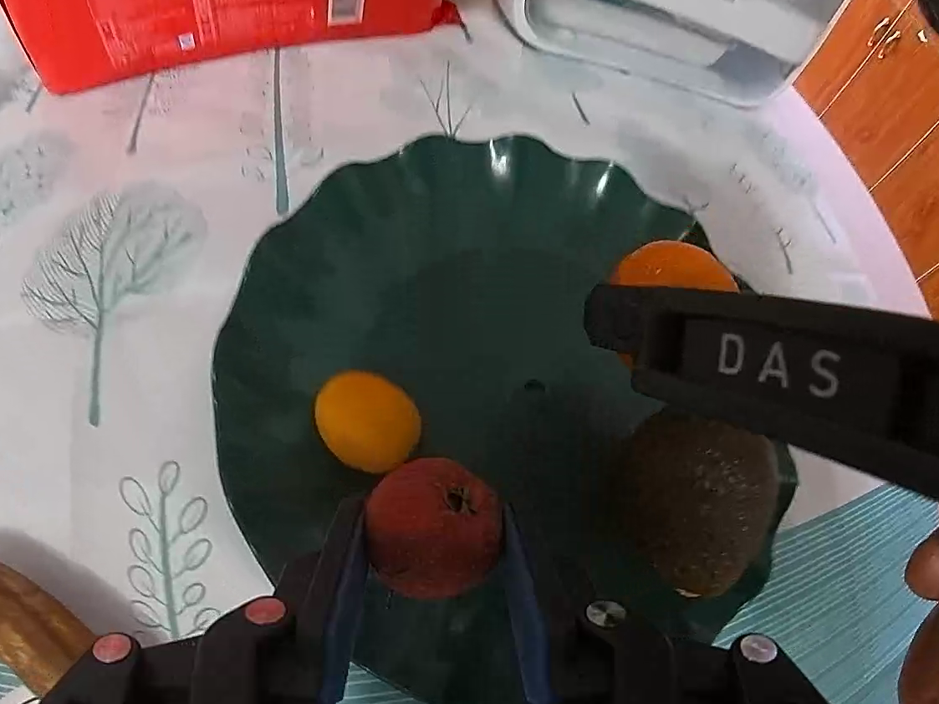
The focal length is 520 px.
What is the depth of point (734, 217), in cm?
27.1
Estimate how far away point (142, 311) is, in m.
0.20
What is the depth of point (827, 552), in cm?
20.0
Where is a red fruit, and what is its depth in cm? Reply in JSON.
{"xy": [431, 519], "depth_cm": 10.4}
